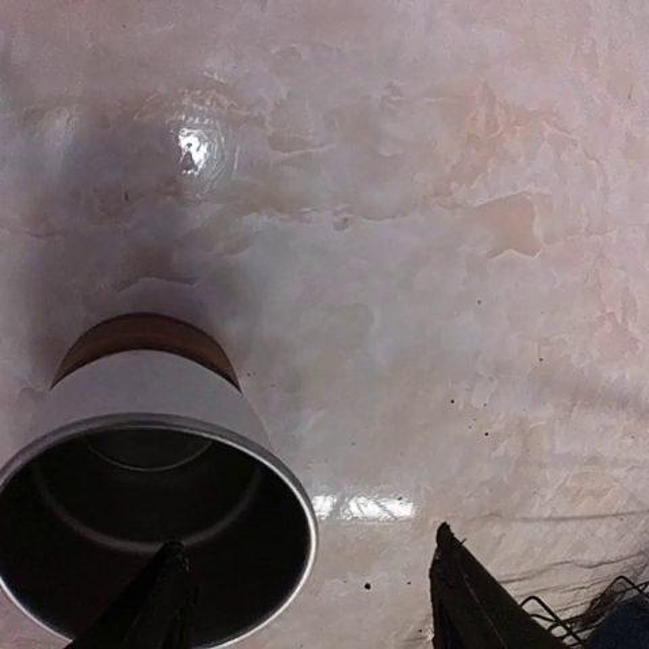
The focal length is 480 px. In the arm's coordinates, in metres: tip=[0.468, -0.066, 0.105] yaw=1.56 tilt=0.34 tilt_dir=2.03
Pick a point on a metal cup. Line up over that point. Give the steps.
Metal cup: pixel (145, 453)
Where the gripper would land: (296, 533)
Offset right in the picture ≈ -0.037 m
Offset up in the picture ≈ -0.020 m (measured in the arm's xy plane; from this camera angle, the point appears above the landing spot)
Picture right, in the arm's axes = (cos(yaw), sin(yaw)) = (cos(1.56), sin(1.56)) = (0.011, 1.000)
Picture up, in the arm's axes = (-sin(yaw), cos(yaw)) = (-1.000, 0.011)
Move = offset right · picture right + offset up · picture up = -0.037 · (0.011, 1.000) + (-0.020) · (-1.000, 0.011) = (0.020, -0.037) m
Target = tip + move = (0.468, -0.066) + (0.020, -0.037) = (0.488, -0.103) m
Length of the move = √(0.020² + (-0.037)²) = 0.042 m
Lined up already (within 0.02 m)? 0.042 ≥ 0.02, so no
